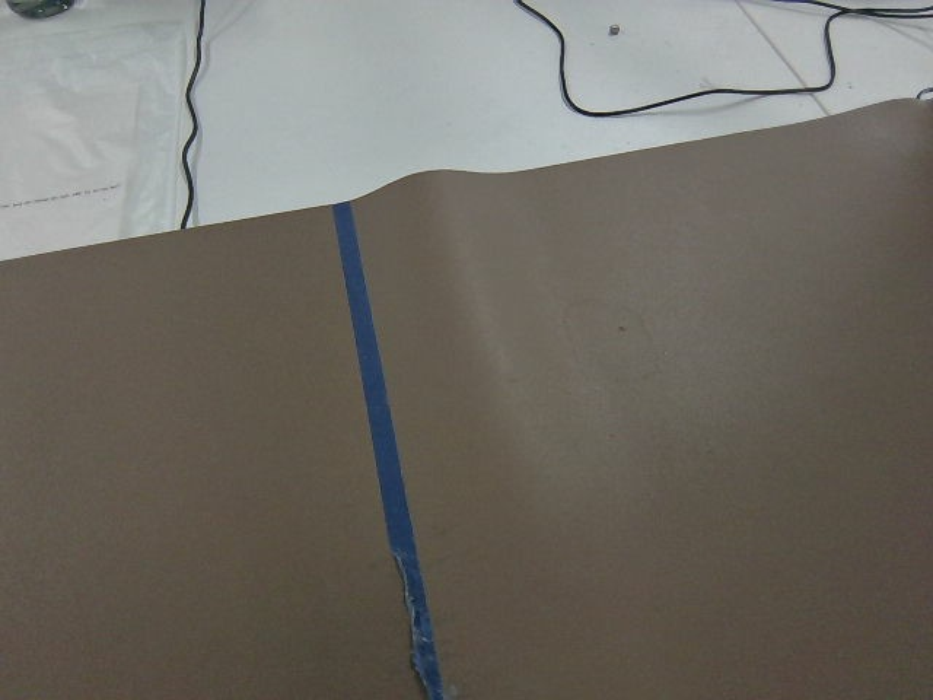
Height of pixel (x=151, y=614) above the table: 0 in
